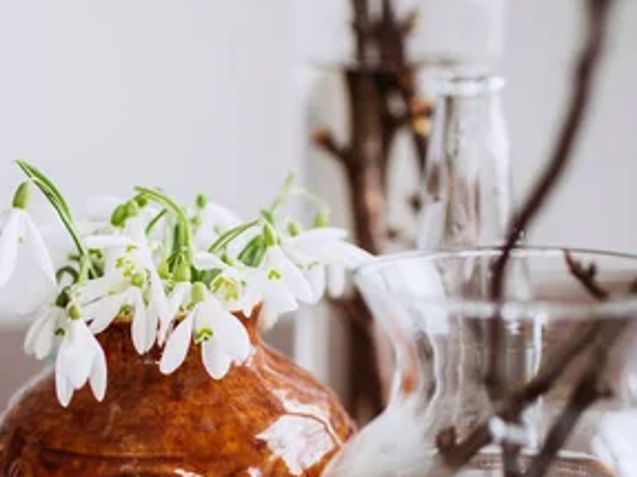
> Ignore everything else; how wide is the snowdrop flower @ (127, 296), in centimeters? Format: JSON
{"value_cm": 2.1}
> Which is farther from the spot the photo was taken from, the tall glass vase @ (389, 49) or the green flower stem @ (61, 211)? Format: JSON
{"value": "tall glass vase"}
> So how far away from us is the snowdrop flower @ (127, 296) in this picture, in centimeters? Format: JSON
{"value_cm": 62.5}
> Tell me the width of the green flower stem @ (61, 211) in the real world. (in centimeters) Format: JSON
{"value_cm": 0.3}
